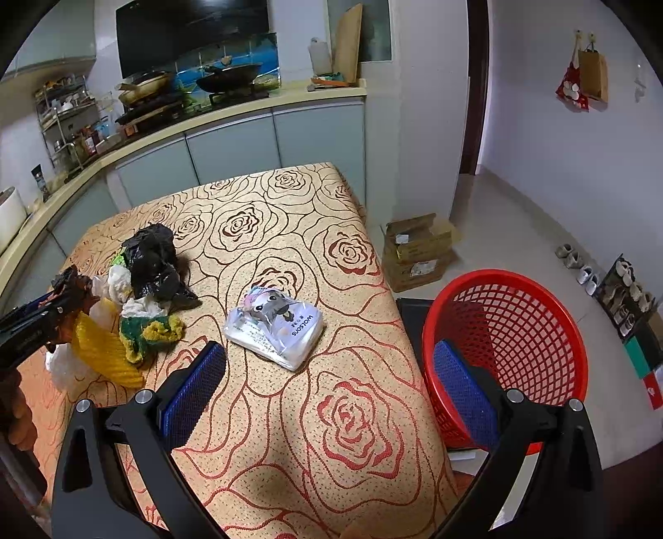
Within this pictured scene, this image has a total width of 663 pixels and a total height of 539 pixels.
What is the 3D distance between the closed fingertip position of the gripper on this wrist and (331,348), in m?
0.080

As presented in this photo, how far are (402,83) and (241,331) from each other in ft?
2.757

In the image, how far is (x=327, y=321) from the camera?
22.4cm

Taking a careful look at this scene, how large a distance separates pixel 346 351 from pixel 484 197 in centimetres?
199.2

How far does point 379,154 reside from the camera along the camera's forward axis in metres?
0.944

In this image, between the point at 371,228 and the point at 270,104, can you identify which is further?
the point at 371,228

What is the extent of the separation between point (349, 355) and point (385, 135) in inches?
35.24

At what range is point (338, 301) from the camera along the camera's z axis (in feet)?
0.784

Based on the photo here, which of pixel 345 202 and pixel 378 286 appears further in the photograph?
pixel 345 202

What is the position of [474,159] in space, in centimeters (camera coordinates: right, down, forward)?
(131.3, -102.5, 187.9)

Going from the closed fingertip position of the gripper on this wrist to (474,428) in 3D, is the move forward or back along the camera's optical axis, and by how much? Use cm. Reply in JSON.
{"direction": "back", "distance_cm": 6.5}

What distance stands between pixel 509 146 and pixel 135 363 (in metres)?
2.400

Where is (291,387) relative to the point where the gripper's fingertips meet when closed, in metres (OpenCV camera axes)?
(-0.031, 0.053, 0.052)

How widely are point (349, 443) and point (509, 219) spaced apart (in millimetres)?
1862

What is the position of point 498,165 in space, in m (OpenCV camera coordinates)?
(1.468, -0.931, 1.725)

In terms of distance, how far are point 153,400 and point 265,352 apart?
0.131 m

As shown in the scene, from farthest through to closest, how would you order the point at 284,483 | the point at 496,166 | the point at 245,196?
the point at 496,166 → the point at 245,196 → the point at 284,483

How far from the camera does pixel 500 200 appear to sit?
1627 mm

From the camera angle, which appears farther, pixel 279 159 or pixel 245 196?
pixel 279 159

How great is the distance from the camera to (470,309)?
280mm

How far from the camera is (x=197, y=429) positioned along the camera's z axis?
153 millimetres

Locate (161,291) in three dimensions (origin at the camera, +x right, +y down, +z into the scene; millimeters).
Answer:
(-167, 19, 214)

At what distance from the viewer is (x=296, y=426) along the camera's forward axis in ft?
0.521

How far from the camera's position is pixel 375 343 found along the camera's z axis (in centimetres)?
20.4

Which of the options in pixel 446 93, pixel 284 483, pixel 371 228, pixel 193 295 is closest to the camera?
pixel 284 483

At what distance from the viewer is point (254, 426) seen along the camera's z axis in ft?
0.521

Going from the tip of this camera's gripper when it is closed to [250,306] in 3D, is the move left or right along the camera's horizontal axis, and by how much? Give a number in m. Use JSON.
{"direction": "left", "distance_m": 0.064}
